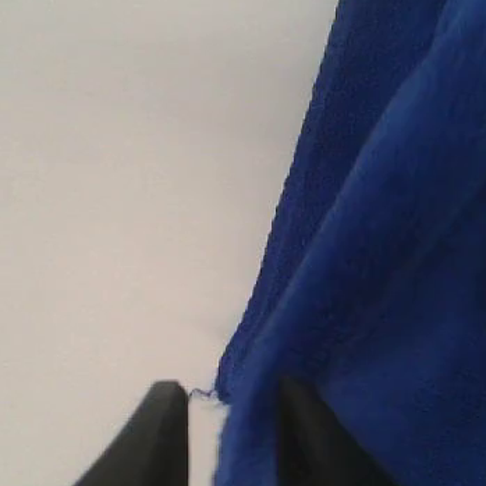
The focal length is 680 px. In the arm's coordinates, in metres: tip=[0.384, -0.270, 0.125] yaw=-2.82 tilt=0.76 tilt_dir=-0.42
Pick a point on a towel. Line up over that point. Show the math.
Towel: at (472, 293)
Spot straight below the gripper: (401, 396)
Offset right in the picture: about 0.020 m
Offset up in the picture: about 0.027 m
Picture right, in the arm's axes = (cos(yaw), sin(yaw)) = (cos(-2.82), sin(-2.82)) = (-0.949, -0.316)
Picture up, in the arm's axes = (-sin(yaw), cos(yaw)) = (0.316, -0.949)
Move = offset right * picture right + offset up * picture up = 0.020 * (-0.949, -0.316) + 0.027 * (0.316, -0.949) = (-0.010, -0.032) m
New position = tip + move = (0.384, -0.270) + (-0.010, -0.032) = (0.374, -0.302) m
Length of the move = sqrt((-0.010)^2 + (-0.032)^2) = 0.034 m
Lined up before the move (within 0.02 m)? 0.034 >= 0.02, so no
